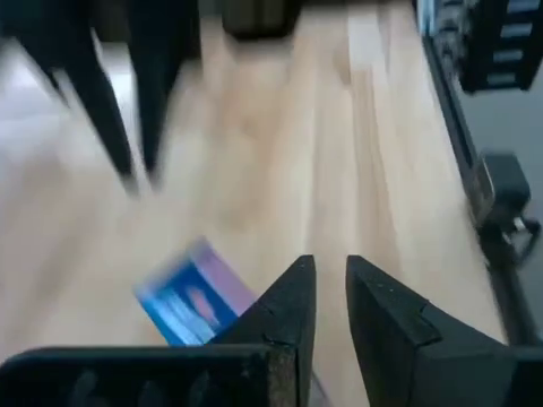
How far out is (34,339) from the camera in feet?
1.000

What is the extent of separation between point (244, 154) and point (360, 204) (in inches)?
5.54

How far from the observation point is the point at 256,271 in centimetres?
30.7

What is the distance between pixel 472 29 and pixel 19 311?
0.699 meters

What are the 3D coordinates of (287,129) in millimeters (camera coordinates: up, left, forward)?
(83, -19, 414)

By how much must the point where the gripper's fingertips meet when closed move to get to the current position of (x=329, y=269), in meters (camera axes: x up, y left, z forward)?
(-0.034, -0.030, 0.187)

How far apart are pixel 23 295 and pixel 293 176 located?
0.870 feet

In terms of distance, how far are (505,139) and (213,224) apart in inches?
12.84

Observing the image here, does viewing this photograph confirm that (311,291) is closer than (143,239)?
Yes

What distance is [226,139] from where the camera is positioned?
0.422 m

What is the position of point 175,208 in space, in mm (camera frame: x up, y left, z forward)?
(-5, 93, 368)

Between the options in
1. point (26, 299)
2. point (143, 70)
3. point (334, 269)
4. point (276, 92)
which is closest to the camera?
point (143, 70)

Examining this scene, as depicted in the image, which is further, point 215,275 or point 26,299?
point 26,299

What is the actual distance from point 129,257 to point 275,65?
319mm

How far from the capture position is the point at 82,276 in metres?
0.336

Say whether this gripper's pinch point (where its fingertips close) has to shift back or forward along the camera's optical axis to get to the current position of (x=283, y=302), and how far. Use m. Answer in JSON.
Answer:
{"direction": "back", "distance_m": 0.034}

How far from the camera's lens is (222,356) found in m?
0.036

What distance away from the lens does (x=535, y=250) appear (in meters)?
0.272

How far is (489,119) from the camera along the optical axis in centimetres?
40.3

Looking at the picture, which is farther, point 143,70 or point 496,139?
point 496,139

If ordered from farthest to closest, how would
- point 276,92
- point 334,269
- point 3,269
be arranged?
point 276,92 > point 3,269 > point 334,269

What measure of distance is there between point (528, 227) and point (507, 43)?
1.534ft

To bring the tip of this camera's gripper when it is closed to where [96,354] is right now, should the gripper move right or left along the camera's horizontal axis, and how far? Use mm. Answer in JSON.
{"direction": "left", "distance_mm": 35}

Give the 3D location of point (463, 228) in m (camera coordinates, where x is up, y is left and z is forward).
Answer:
(-0.021, -0.161, 0.295)

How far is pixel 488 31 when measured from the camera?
0.561 metres

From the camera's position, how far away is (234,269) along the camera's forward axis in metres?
0.312

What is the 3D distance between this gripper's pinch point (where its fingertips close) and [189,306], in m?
0.077
